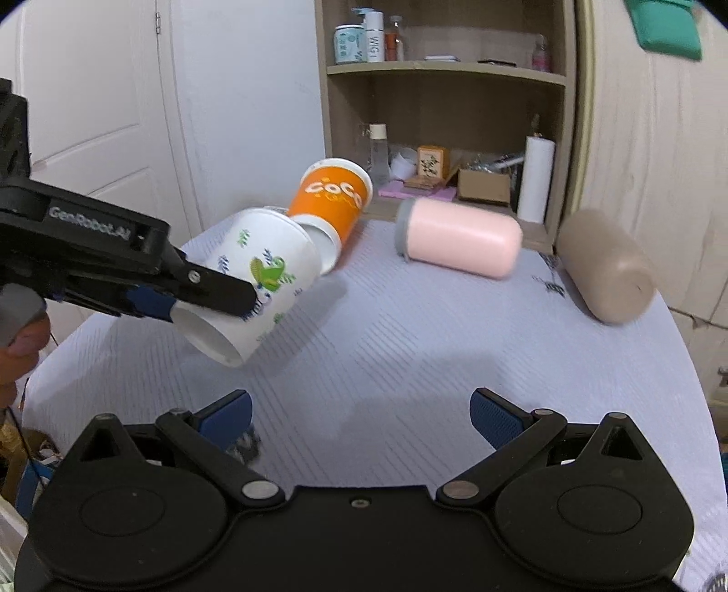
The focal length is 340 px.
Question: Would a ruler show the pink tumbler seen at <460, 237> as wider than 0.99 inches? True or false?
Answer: True

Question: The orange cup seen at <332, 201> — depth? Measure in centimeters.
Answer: 31.6 centimeters

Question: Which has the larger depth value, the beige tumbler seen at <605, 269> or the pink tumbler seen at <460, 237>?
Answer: The pink tumbler

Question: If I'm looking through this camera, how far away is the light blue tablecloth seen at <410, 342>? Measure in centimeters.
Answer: 24.2 centimeters

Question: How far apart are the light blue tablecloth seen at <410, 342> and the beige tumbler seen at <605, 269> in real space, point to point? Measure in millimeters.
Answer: 173 millimeters

